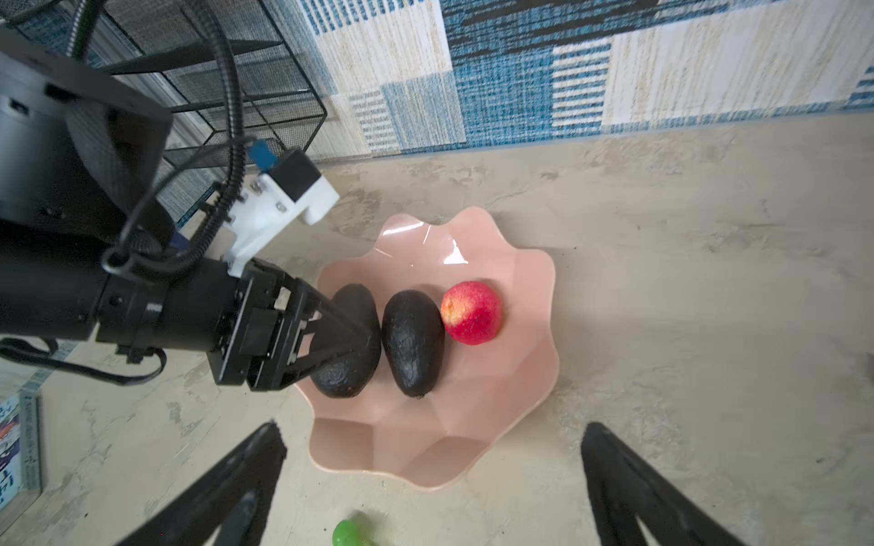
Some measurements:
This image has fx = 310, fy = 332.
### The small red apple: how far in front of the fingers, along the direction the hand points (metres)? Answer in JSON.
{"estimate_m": 0.181}

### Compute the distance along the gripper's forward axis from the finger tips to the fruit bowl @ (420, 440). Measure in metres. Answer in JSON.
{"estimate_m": 0.102}

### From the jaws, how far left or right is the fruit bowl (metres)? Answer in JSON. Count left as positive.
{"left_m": 0.011}

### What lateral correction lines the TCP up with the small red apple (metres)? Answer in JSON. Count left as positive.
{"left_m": -0.035}

